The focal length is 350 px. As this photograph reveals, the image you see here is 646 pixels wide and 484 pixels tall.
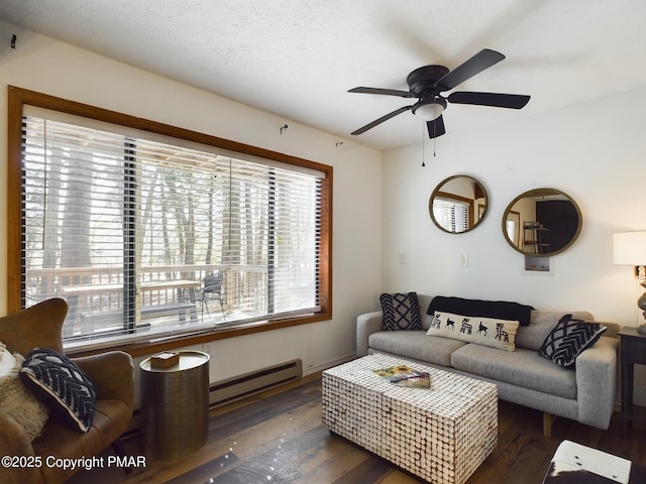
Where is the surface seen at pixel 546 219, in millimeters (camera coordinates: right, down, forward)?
(2024, -206, 3164)

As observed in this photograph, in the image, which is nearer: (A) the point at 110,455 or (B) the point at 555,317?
(A) the point at 110,455

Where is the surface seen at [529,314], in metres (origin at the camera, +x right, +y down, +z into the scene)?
(1.78, 0.62, 3.02)

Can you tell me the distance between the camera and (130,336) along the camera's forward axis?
2.48 meters

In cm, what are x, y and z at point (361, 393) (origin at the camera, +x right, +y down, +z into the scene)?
(24, 95, 218)

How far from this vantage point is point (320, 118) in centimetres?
338

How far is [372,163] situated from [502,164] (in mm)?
1473

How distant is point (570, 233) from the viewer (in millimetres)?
3029

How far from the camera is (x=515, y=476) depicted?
198 centimetres

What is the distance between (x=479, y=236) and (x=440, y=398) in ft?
6.81

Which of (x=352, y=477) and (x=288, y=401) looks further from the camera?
(x=288, y=401)

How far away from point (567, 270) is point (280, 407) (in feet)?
8.93

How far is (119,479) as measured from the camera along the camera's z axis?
1.93 m

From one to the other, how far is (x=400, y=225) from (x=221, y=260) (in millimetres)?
2259

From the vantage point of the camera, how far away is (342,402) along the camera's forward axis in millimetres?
2287

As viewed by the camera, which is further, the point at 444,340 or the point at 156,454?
the point at 444,340

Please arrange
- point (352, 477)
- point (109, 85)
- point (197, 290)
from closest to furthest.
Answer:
point (352, 477), point (109, 85), point (197, 290)

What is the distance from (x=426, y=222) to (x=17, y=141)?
359cm

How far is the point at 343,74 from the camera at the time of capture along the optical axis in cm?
252

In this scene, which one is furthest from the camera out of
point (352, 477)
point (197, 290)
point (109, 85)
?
point (197, 290)

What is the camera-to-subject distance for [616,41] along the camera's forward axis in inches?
83.4

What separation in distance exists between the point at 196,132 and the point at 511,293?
3188 millimetres

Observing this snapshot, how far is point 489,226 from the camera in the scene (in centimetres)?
354
